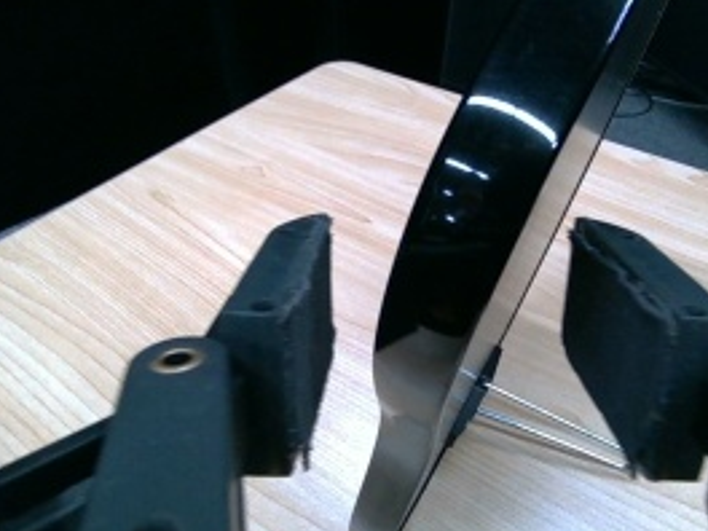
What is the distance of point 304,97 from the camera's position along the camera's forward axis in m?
0.493

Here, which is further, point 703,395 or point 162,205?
point 162,205

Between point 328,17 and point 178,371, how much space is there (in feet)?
4.475

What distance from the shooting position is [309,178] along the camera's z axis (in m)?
0.404

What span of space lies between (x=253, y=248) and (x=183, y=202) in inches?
2.86

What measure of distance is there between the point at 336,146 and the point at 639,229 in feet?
0.717

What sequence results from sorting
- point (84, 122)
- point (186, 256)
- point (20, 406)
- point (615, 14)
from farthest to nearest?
point (84, 122) → point (186, 256) → point (20, 406) → point (615, 14)

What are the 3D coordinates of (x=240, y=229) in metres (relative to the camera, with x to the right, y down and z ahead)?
(-0.070, -0.023, 0.370)

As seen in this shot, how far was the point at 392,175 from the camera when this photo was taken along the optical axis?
0.402 m

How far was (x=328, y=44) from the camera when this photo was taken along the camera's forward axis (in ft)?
4.419

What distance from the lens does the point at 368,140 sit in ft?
1.434

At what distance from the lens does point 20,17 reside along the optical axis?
906 mm

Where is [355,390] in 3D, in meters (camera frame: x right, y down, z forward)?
(0.001, 0.058, 0.276)

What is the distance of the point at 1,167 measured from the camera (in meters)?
0.988

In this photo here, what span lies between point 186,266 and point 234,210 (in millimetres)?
56

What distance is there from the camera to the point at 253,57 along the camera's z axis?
4.003 feet

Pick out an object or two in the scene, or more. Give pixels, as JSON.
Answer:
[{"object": "thin wire stand", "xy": [545, 419]}]

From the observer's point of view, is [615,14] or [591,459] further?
[591,459]
